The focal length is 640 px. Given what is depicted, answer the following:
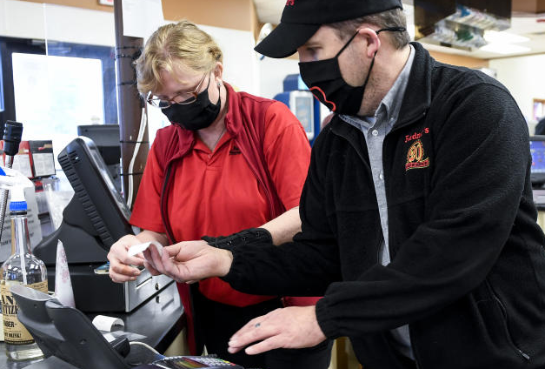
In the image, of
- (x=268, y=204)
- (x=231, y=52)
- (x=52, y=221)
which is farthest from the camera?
(x=231, y=52)

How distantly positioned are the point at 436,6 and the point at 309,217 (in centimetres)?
532

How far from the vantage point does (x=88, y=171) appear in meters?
1.94

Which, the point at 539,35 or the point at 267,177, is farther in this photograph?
the point at 539,35

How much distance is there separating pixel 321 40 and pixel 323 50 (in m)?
0.02

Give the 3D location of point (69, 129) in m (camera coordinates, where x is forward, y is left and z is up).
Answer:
(6.93, 2.10, 0.57)

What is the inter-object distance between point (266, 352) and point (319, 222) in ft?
1.70

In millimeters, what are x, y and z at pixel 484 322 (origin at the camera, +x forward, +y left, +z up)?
(1309, -443, -288)

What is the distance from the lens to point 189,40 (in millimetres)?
1891

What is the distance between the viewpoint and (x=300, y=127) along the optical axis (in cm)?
203

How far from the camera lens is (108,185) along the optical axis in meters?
2.00

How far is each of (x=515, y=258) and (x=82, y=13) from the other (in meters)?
6.18

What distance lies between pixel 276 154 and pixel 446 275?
0.89 m

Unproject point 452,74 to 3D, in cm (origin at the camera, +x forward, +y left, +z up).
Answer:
(138, -39, 24)

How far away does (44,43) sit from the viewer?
6.54 m

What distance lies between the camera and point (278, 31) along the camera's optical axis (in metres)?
1.42

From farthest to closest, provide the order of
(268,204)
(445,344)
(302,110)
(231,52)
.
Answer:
(302,110) > (231,52) > (268,204) > (445,344)

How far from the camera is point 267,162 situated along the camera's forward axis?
1.99 metres

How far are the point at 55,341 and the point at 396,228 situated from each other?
0.73 meters

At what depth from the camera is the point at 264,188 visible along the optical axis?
1.97 metres

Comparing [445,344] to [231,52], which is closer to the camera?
[445,344]

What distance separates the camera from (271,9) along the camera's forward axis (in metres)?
9.15

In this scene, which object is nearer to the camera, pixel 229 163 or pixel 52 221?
pixel 229 163
